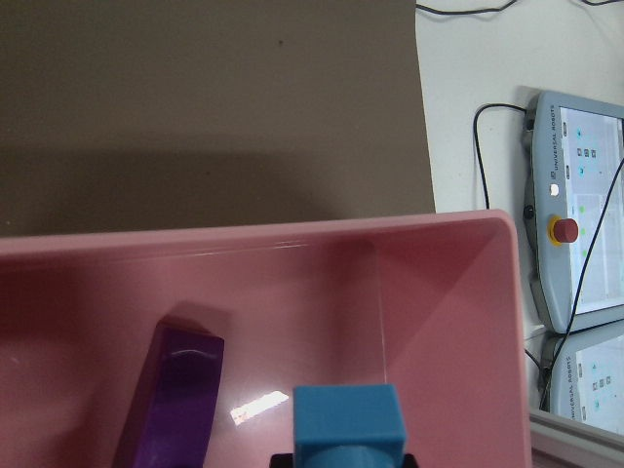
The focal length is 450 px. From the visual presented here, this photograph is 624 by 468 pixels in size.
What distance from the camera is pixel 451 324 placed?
0.859 feet

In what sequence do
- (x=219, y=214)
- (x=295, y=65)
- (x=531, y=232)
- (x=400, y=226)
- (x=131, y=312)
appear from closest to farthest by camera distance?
1. (x=400, y=226)
2. (x=131, y=312)
3. (x=219, y=214)
4. (x=295, y=65)
5. (x=531, y=232)

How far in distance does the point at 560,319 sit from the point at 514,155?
0.212 metres

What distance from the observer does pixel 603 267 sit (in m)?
0.612

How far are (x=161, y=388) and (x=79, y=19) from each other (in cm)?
18.3

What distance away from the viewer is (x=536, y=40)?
60.9 centimetres

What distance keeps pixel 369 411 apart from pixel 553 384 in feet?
1.687

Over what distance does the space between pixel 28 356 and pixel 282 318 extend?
13.0 centimetres

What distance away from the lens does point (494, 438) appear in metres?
0.243

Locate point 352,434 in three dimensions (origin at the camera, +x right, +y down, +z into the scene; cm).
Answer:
(1.2, 5.9, 13.4)

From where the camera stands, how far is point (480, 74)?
547 mm

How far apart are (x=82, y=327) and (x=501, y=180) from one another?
1.641 ft

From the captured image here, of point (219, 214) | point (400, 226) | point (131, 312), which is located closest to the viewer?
point (400, 226)

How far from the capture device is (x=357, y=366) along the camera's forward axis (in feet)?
0.983

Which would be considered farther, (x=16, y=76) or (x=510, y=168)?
(x=510, y=168)

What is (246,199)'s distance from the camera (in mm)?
264

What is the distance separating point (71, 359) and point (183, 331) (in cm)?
5.3

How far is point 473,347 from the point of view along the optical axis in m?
0.251

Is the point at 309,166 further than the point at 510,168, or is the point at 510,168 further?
the point at 510,168

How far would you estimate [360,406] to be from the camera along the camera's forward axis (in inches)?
5.64

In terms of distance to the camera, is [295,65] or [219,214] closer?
[219,214]

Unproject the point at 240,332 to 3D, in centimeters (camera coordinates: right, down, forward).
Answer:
(-4.1, 5.5, 25.9)

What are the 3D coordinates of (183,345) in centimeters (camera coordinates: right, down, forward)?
(-6.2, 5.2, 21.8)
